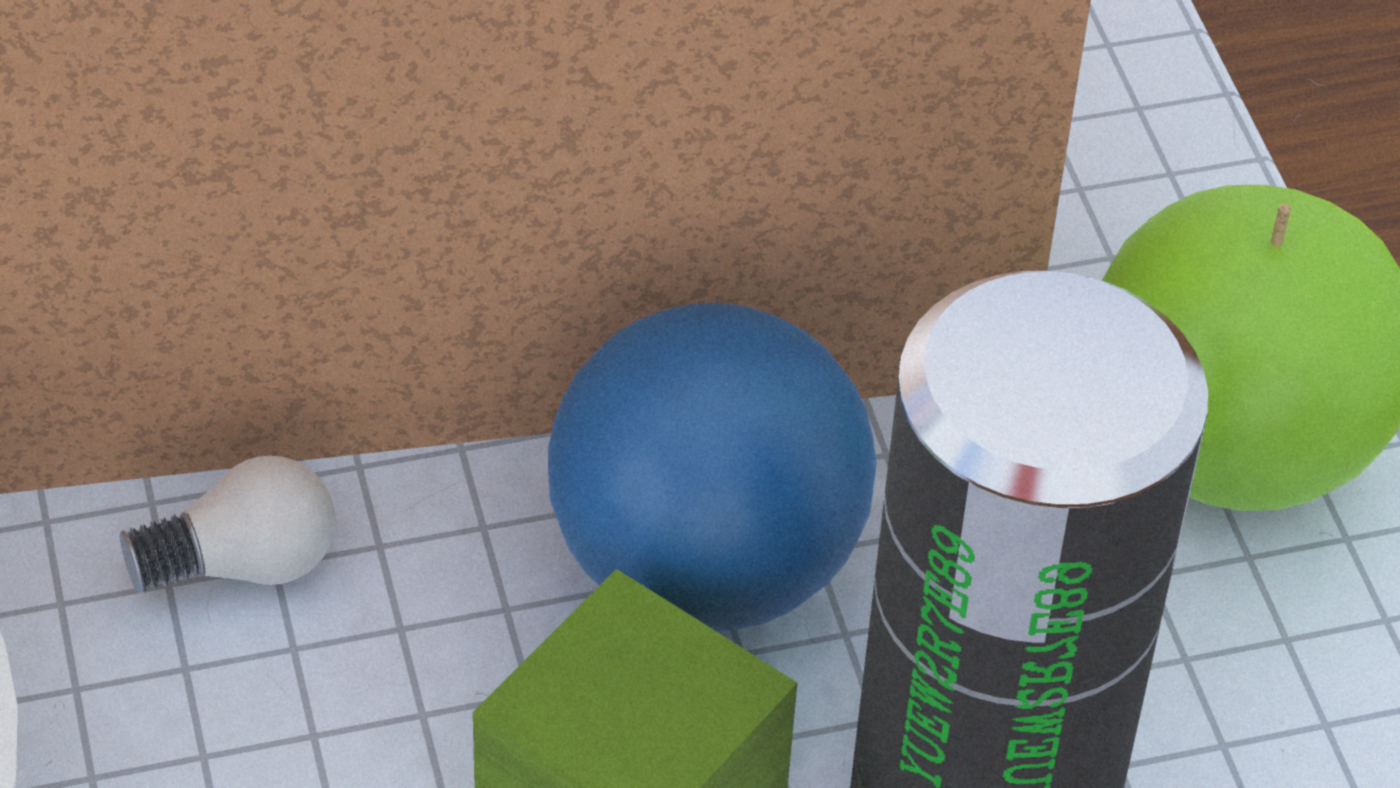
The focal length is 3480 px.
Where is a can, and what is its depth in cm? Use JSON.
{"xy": [1026, 535], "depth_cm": 58.6}
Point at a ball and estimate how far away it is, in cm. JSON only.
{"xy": [713, 463], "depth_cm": 67.4}
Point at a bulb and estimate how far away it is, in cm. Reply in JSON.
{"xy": [239, 529], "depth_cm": 70.8}
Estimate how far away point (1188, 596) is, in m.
0.732
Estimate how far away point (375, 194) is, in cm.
69.0
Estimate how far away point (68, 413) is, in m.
0.724
